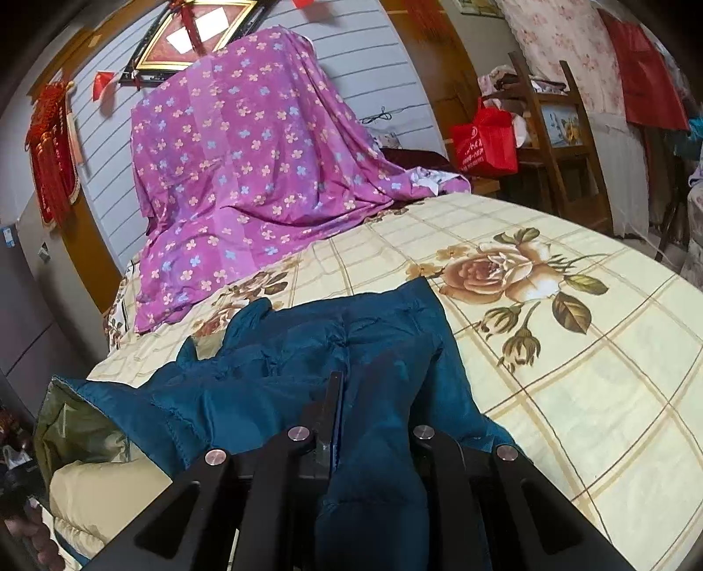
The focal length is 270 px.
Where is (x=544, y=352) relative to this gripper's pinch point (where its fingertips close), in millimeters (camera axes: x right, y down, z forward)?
(157, -3, 56)

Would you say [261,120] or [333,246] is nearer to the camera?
[333,246]

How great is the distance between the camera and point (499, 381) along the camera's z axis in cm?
18.5

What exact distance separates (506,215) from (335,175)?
2.178 feet

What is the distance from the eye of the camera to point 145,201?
0.786 metres

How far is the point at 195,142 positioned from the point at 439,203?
92.6 cm

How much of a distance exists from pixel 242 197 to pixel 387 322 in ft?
2.974

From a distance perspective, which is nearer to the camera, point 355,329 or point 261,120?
point 355,329

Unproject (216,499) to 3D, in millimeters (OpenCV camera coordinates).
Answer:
(-34, 47, 49)

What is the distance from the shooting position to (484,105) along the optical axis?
30.19 inches

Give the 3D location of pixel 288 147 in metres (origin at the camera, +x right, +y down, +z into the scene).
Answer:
(-0.240, -0.599, 0.835)

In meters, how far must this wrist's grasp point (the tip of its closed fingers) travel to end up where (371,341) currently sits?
0.092

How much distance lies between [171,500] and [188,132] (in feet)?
3.888

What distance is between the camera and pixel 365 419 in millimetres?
90

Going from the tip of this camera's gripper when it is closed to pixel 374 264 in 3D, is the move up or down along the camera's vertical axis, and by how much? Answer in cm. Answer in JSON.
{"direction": "up", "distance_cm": 11.9}

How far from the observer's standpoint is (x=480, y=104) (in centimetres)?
78.1

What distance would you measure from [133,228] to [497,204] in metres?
1.437

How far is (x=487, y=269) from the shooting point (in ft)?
1.072

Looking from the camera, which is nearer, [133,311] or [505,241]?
[505,241]

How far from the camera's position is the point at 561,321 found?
20.2 centimetres

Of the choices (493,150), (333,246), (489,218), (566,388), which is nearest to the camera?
(566,388)

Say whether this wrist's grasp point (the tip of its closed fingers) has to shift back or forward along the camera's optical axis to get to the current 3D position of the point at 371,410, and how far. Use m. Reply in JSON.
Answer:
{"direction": "back", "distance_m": 0.036}

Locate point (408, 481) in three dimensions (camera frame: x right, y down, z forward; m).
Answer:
(0.015, 0.046, 0.062)

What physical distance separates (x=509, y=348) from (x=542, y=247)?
215 mm

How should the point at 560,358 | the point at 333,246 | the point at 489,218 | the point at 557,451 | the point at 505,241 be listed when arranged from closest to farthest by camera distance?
1. the point at 557,451
2. the point at 560,358
3. the point at 505,241
4. the point at 489,218
5. the point at 333,246

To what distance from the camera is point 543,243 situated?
323 mm

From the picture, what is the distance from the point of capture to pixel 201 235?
788mm
